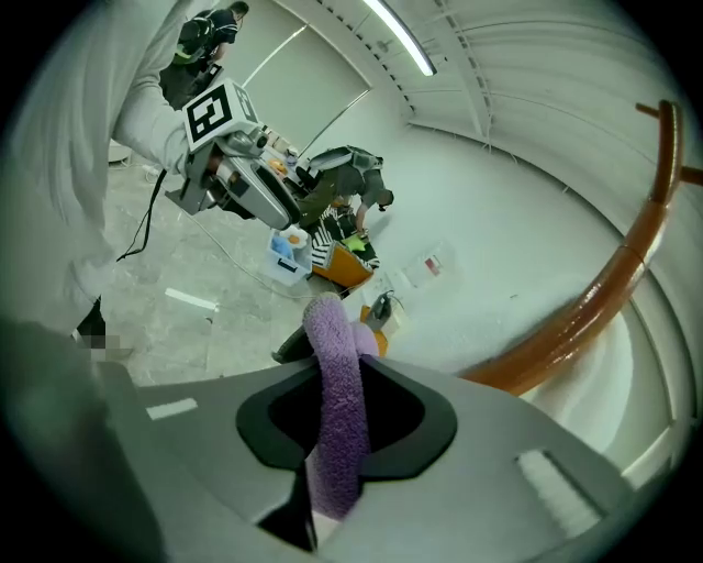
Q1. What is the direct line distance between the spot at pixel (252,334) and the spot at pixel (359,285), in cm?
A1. Approximately 126.5 centimeters.

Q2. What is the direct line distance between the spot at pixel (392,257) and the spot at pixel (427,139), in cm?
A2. Approximately 219.9 centimeters.

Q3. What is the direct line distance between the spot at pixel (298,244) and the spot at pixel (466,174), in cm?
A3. Approximately 209.4 centimeters.

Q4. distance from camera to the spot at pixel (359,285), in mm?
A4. Approximately 1954 millimeters.

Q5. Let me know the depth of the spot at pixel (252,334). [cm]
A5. Approximately 98.1 centimeters.

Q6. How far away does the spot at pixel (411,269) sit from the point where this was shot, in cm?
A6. Approximately 142.4 centimeters.

